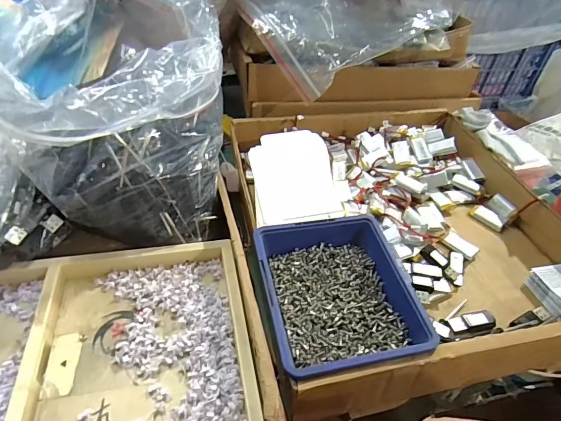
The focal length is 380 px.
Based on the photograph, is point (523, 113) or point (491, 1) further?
point (523, 113)

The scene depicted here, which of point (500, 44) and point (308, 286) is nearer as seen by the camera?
point (308, 286)

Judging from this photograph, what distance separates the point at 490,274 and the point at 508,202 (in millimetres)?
110

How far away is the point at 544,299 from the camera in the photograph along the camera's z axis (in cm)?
38.1

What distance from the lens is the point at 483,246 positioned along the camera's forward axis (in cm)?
44.7

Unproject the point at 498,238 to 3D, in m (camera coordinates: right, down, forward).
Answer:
(0.261, 0.034, 0.449)

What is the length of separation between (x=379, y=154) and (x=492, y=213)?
16.1 cm

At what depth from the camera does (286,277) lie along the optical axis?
1.130 feet

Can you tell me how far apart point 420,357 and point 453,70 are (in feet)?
1.681

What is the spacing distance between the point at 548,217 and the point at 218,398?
0.404 m

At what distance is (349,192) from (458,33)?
0.335 meters

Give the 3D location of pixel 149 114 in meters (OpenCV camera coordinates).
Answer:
(-0.106, -0.077, 0.304)

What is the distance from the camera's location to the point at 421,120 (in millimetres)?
571

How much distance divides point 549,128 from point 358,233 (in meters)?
1.107

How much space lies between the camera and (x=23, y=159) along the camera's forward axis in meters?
0.349

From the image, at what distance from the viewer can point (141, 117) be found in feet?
0.995

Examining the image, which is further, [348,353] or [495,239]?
[495,239]

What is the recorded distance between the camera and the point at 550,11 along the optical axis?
54.25 inches

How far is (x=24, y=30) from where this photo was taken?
0.337m

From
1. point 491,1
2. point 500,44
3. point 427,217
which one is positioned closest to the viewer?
point 427,217

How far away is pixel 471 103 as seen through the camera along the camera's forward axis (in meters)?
0.630

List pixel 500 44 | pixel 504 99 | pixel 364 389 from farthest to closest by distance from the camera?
pixel 504 99, pixel 500 44, pixel 364 389

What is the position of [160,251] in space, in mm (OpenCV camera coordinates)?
(-119, 40, 374)
